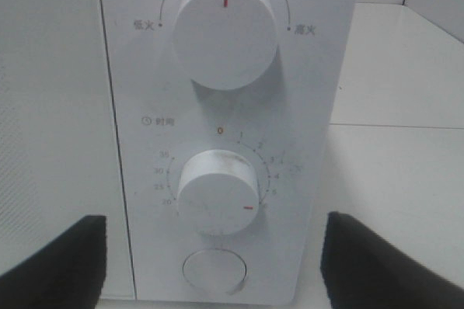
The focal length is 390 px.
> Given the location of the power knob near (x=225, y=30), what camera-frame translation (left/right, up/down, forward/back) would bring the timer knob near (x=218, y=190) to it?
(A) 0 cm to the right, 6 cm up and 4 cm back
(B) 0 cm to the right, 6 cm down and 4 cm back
A
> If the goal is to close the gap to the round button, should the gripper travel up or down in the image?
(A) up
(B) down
B
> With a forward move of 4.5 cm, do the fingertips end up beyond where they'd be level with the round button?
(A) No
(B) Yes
A
